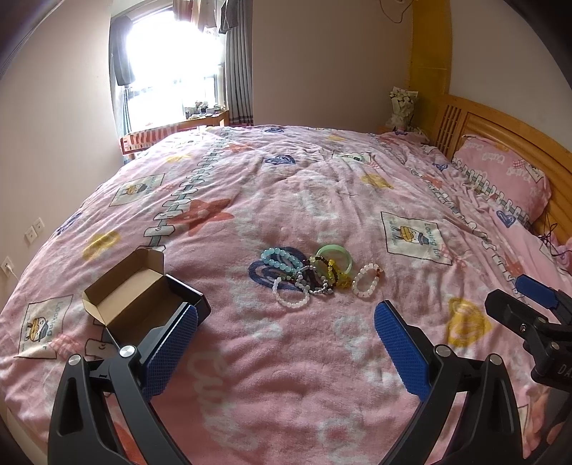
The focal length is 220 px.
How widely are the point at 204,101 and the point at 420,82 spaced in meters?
2.275

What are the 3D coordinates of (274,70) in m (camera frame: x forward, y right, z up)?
(1.465, -0.088, 1.533)

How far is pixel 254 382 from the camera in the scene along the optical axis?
0.247 m

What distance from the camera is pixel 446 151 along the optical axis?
3.806 feet

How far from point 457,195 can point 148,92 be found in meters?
3.296

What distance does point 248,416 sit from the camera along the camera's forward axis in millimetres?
210

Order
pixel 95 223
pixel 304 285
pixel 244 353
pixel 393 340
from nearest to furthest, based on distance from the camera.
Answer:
1. pixel 393 340
2. pixel 244 353
3. pixel 304 285
4. pixel 95 223

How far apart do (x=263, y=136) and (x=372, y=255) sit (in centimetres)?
95.3

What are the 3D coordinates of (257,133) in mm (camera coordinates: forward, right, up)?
(1137, -156, 642)

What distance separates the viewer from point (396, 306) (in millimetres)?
346

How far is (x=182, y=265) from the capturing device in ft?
1.264

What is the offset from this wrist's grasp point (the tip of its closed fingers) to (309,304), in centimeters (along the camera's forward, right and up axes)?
(22.3, 4.1, -6.1)

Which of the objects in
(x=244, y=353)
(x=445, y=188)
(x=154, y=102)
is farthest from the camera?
(x=154, y=102)

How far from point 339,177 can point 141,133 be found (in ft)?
6.848

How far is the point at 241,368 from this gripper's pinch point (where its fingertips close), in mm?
193

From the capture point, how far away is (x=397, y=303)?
13.79 inches

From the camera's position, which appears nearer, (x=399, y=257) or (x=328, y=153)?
(x=399, y=257)

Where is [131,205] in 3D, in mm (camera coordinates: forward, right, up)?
(552, -475, 126)

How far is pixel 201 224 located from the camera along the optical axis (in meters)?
0.490

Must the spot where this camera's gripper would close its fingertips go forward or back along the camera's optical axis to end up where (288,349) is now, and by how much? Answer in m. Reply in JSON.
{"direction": "forward", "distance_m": 0.157}

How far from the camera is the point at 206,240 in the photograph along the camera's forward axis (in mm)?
441

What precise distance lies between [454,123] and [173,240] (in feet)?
5.799

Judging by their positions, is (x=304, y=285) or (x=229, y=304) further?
(x=304, y=285)

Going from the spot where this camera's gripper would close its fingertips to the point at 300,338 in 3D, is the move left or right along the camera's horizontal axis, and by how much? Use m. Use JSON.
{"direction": "right", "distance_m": 0.024}

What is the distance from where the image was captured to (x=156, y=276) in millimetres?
340

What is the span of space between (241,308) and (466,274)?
50.9cm
